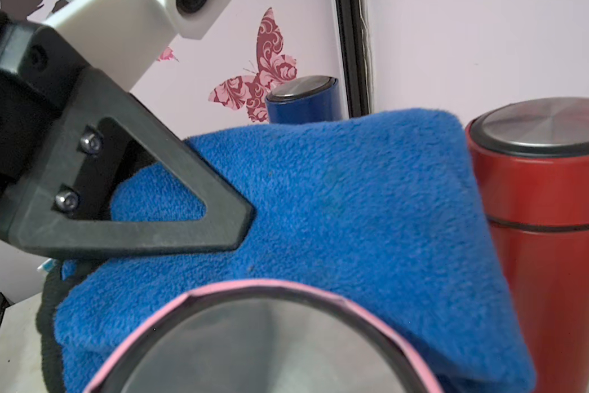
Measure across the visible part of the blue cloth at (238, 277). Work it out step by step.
Real size ≈ 13.7 cm
Edges: (68, 294), (494, 252)
Size in pixels = sqrt((494 - 68)^2 + (294 - 252)^2) = 428 px
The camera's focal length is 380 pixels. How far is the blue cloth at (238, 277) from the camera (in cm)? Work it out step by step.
Depth = focal length * real size / size in pixels = 380 * 13.7 / 428 = 12.2 cm
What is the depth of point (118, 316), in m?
0.123
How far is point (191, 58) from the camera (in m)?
0.628
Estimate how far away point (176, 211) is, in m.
0.133
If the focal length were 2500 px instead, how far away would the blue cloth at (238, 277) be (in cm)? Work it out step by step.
Depth = focal length * real size / size in pixels = 2500 * 13.7 / 428 = 80.0 cm
